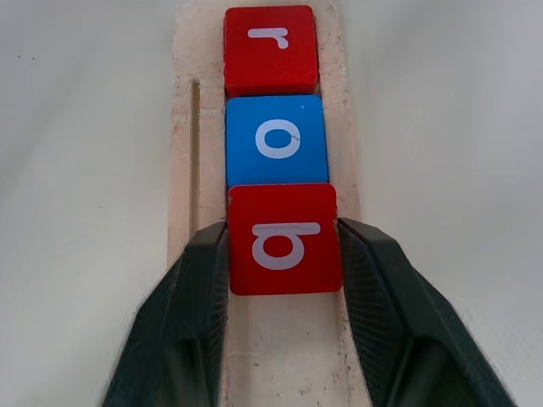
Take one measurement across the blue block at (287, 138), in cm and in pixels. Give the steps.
Actual span ~ 3.3 cm
Edges: (226, 142), (324, 137)
Apparent span = sqrt((324 - 226)**2 + (142 - 137)**2) = 98 px
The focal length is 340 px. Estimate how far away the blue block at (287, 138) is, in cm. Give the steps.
Depth = focal length * actual span / apparent span = 340 * 3.3 / 98 = 11.4 cm
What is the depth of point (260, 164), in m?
0.11
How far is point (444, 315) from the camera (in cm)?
6.1
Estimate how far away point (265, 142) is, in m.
0.11
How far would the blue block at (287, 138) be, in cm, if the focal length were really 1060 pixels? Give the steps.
Depth = focal length * actual span / apparent span = 1060 * 3.3 / 98 = 35.7 cm
